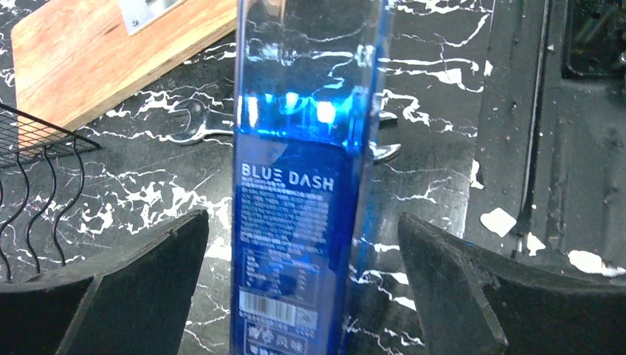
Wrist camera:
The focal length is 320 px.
### To bring the metal wrench near (212, 122) into the middle of the view after focusing on the blue bottle near (311, 42), should I tell the operator to pan left or right?
left

### To put a marker next to the metal wrench near (212, 122) on the side nearest the blue bottle near (311, 42), should it go on the right or left of the metal wrench near (212, 122) in the photo?
right

### Pulled directly away from the camera, would the metal wrench near (212, 122) lead the way ahead of the blue bottle near (311, 42)?
yes

### To get the blue bottle near (311, 42) sharp after focusing on the metal wrench near (212, 122), would the focus have to move farther out?
no

